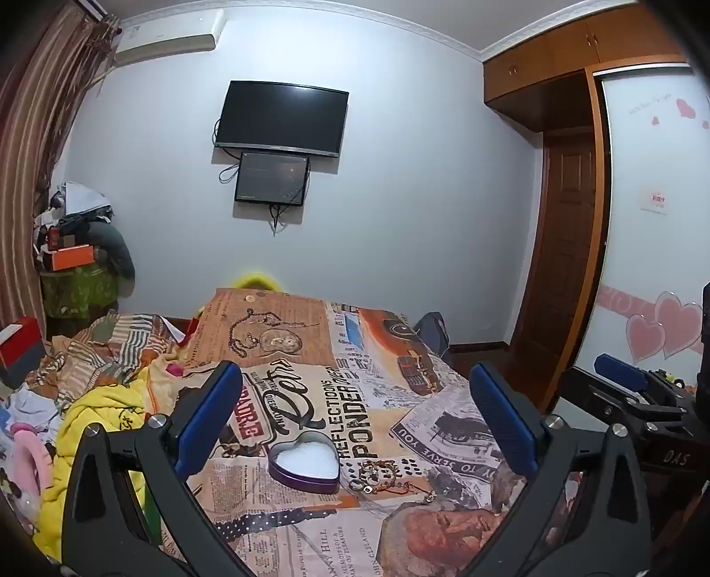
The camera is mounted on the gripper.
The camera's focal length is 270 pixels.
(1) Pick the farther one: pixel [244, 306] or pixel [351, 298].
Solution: pixel [351, 298]
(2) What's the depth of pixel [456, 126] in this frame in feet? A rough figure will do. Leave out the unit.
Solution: 5
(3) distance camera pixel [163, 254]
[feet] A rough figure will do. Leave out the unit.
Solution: 5
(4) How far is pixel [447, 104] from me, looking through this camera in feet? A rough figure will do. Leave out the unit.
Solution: 5
